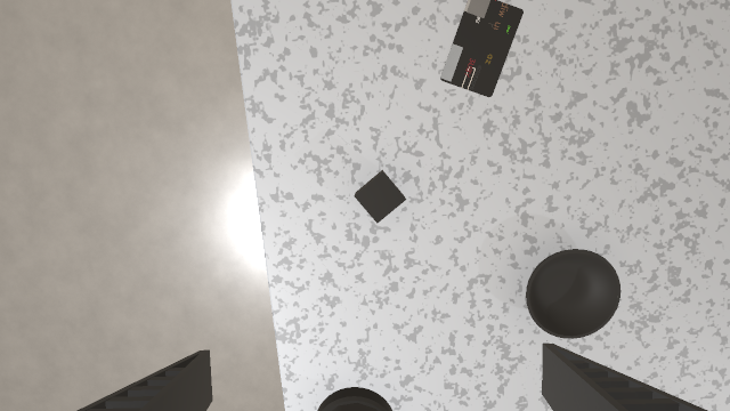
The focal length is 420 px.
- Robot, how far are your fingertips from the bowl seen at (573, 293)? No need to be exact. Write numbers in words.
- thirty-eight centimetres
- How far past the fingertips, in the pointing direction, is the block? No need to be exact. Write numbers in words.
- twenty-eight centimetres
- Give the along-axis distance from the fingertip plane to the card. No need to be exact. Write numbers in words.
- thirty centimetres
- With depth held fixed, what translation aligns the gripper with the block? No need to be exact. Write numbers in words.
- right: one centimetre / up: three centimetres
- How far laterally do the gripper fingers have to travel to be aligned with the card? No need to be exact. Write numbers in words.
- right: eleven centimetres
